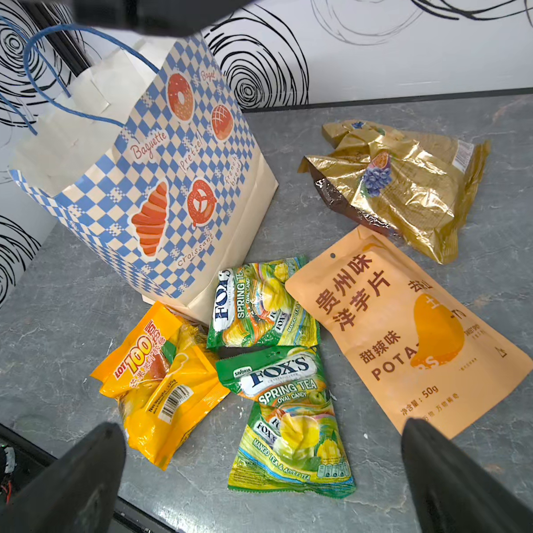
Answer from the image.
**If the orange pouch were pushed to the right in the image, would it end up nearer the photo's centre?**
No

**Turn the image upside down: which of the gold foil pack or the orange pouch would now appear lower?**
The gold foil pack

**Suppose a hand presses on the camera-view right side of the gold foil pack and shoves it sideways; will the gold foil pack go toward the gripper or away from the gripper?**
Toward the gripper

